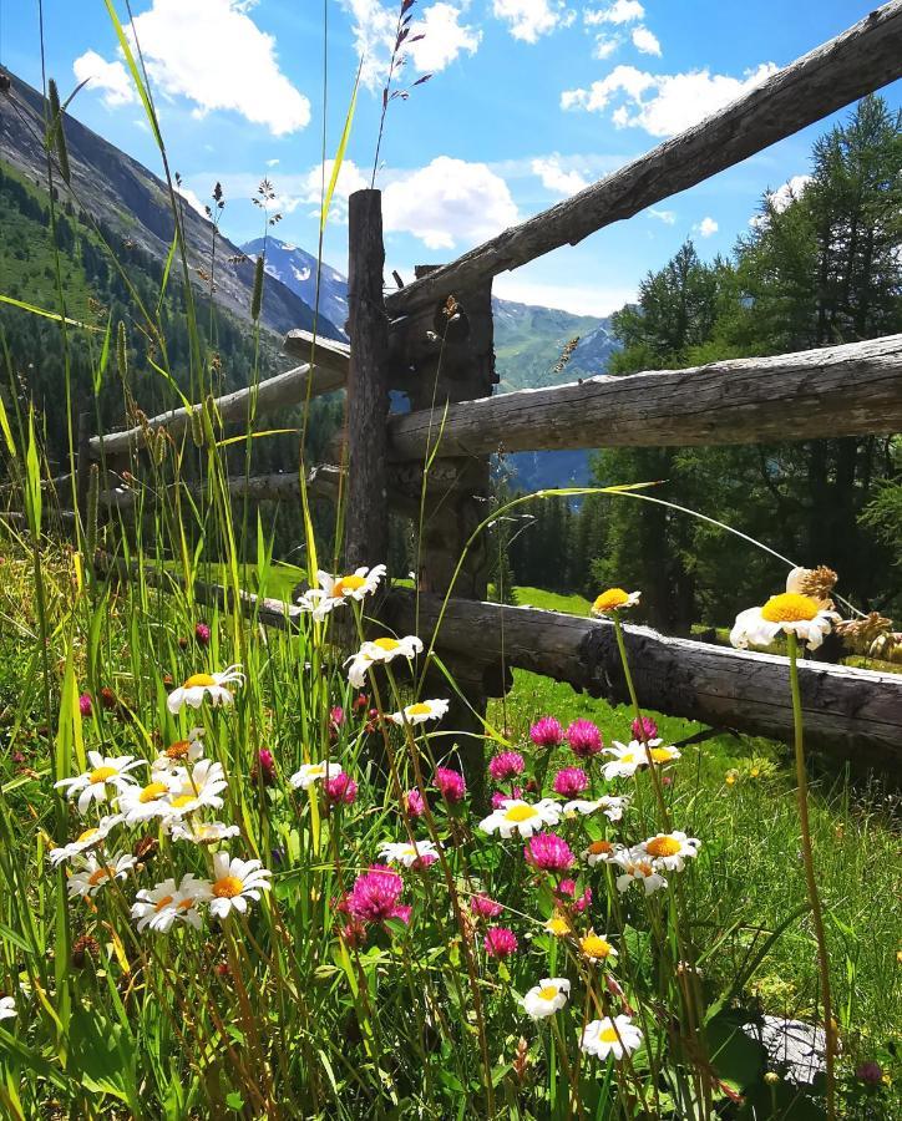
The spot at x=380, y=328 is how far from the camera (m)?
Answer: It's 2.359 m away.
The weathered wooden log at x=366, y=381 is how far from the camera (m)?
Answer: It's 2.344 m away.
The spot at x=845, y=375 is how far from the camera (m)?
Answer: It's 1.556 m away.
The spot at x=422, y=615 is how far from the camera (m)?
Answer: It's 2.310 m away.
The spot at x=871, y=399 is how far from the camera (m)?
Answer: It's 1.533 m away.
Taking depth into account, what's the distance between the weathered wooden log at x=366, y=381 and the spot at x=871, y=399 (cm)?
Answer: Roughly 115.2 cm.
